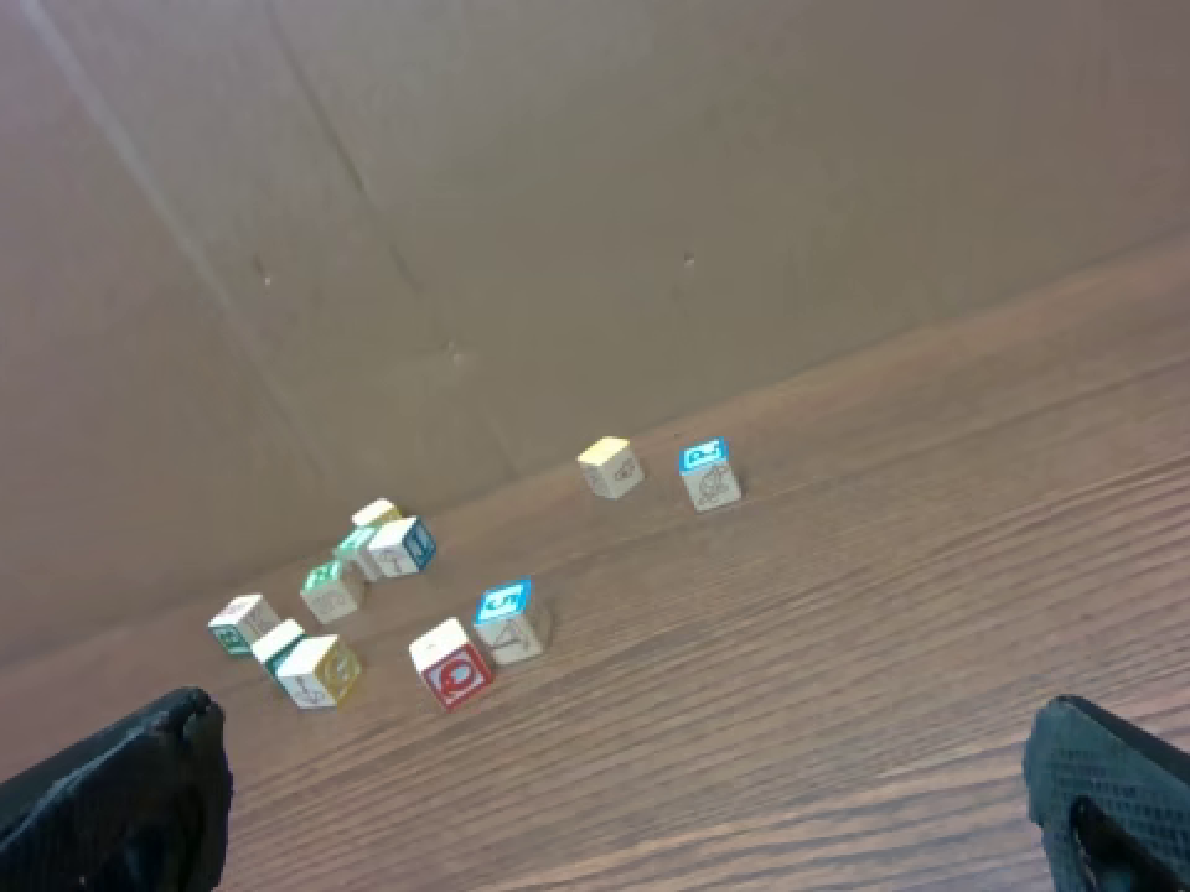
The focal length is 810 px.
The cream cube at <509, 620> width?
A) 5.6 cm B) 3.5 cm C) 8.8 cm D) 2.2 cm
B
